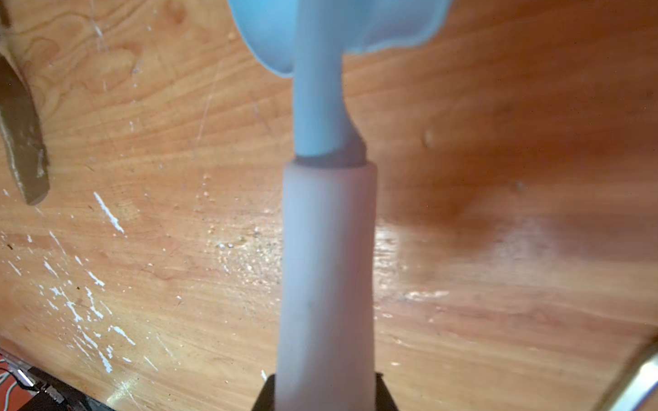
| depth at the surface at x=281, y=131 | 11 cm |
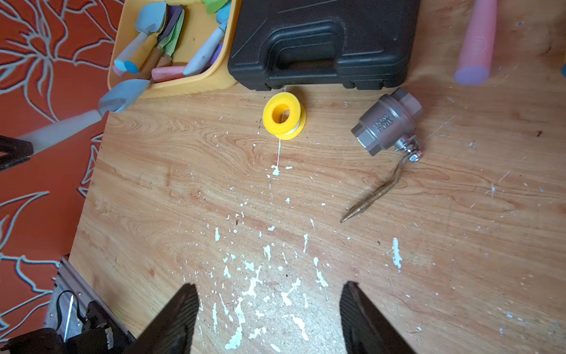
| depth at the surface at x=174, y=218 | 42 cm |
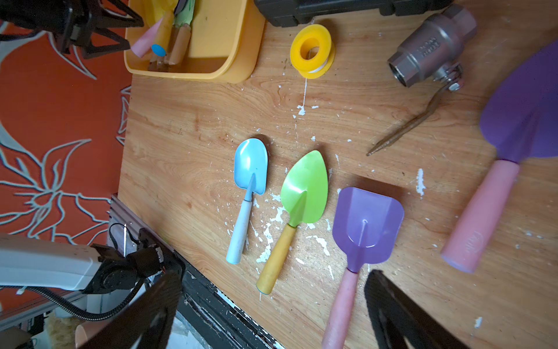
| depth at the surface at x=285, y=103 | 32 cm |
